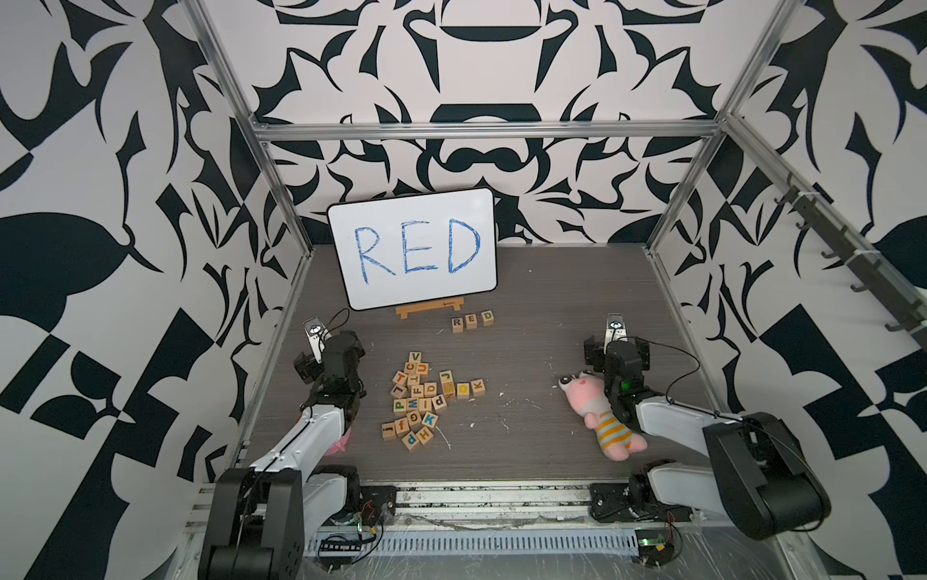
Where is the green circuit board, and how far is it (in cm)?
(651, 543), 72.3 cm
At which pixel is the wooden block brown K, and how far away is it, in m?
(478, 387), 0.892 m
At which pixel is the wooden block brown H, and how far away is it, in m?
(424, 435), 0.819 m
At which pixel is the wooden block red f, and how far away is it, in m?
(401, 426), 0.835 m
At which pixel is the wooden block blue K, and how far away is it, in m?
(429, 419), 0.841 m
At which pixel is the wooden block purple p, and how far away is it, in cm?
(439, 403), 86.6 cm
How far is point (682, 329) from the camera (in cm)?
109.7
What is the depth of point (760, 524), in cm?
41.7
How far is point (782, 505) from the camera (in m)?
0.420
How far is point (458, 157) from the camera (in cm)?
102.8
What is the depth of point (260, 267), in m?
1.013
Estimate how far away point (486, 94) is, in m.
0.894
